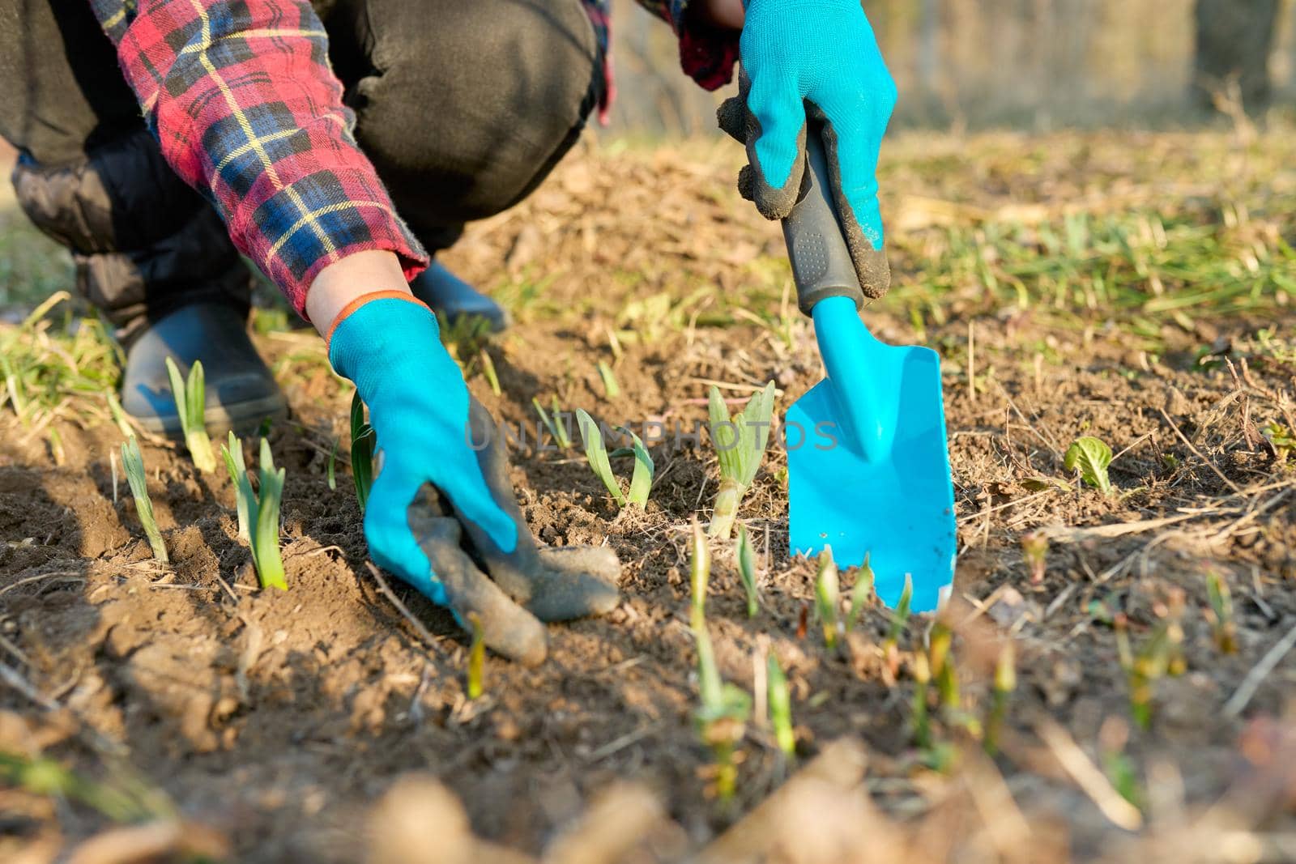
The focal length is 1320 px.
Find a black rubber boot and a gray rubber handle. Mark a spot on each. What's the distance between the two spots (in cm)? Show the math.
Black rubber boot: pixel (219, 369), depth: about 98.8 cm
Gray rubber handle: pixel (818, 237), depth: about 74.6 cm
Gap across the image: about 42.2 cm
Depth gap = 98.8 - 74.6 = 24.2 cm
Straight-line distance = sqrt(gap across the image^2 + depth gap^2) = sqrt(42.2^2 + 24.2^2) = 48.6 cm
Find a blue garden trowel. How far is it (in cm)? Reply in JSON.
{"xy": [865, 423], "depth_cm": 73.6}
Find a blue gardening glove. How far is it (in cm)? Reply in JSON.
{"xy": [454, 486], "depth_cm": 66.9}
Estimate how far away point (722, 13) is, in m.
0.893
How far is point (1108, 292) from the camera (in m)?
1.173
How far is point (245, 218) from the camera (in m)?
0.742
